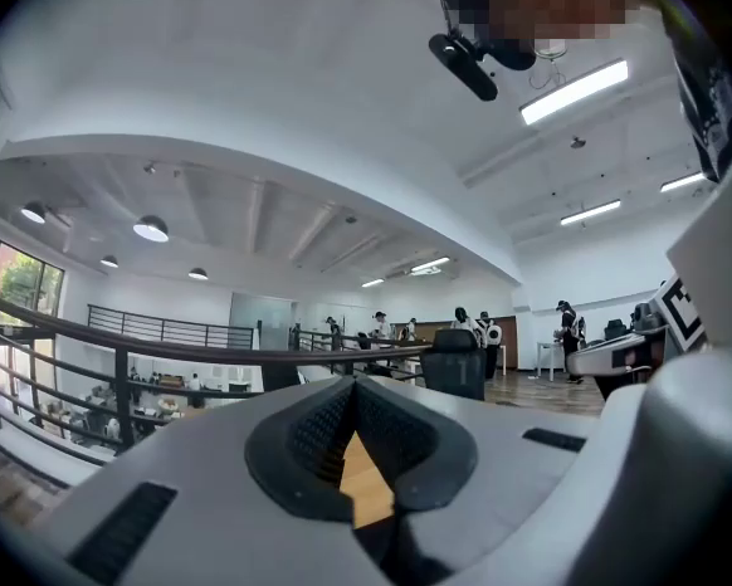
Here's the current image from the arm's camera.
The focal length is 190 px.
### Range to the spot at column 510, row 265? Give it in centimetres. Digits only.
337

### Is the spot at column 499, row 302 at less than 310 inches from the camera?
yep

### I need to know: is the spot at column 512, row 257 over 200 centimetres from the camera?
yep

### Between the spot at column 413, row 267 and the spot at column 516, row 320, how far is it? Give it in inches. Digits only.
124

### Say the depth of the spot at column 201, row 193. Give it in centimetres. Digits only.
281

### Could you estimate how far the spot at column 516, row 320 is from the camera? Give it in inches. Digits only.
157

